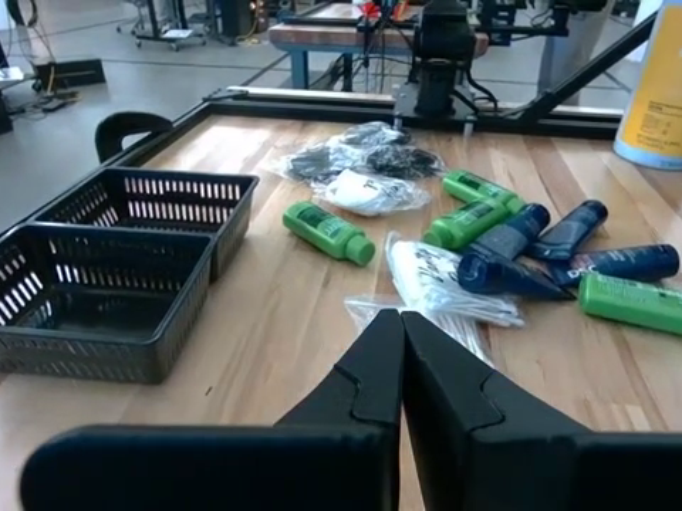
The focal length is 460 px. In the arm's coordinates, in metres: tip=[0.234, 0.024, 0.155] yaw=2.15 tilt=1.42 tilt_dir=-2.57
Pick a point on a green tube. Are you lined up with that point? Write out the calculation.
Green tube: pixel (662, 310)
Going straight down, the gripper lands: below the picture
Gap right in the picture ~ 0.221 m
Gap up in the picture ~ 0.191 m
Picture right, in the arm's axes = (cos(yaw), sin(yaw)) = (cos(2.15), sin(2.15)) = (-0.547, 0.837)
Picture up, in the arm's axes = (-sin(yaw), cos(yaw)) = (-0.837, -0.547)
Move = gap right * picture right + gap up * picture up = 0.221 * (-0.547, 0.837) + 0.191 * (-0.837, -0.547) = (-0.281, 0.080) m
Goal = tip + move = (0.234, 0.024) + (-0.281, 0.080) = (-0.047, 0.104) m
Distance to move = sqrt((-0.281)**2 + 0.080**2) = 0.292 m
Lined up (within 0.02 m)? 0.292 >= 0.02, so no
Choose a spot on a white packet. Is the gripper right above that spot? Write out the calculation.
White packet: pixel (372, 196)
Going straight down, the gripper lands: below the picture
Gap right in the picture ~ 0.011 m
Gap up in the picture ~ 0.371 m
Picture right, in the arm's axes = (cos(yaw), sin(yaw)) = (cos(2.15), sin(2.15)) = (-0.547, 0.837)
Picture up, in the arm's axes = (-sin(yaw), cos(yaw)) = (-0.837, -0.547)
Move = gap right * picture right + gap up * picture up = 0.011 * (-0.547, 0.837) + 0.371 * (-0.837, -0.547) = (-0.317, -0.194) m
Goal = tip + move = (0.234, 0.024) + (-0.317, -0.194) = (-0.083, -0.170) m
Distance to move = sqrt((-0.317)**2 + (-0.194)**2) = 0.372 m
Lined up (within 0.02 m)? 0.372 >= 0.02, so no
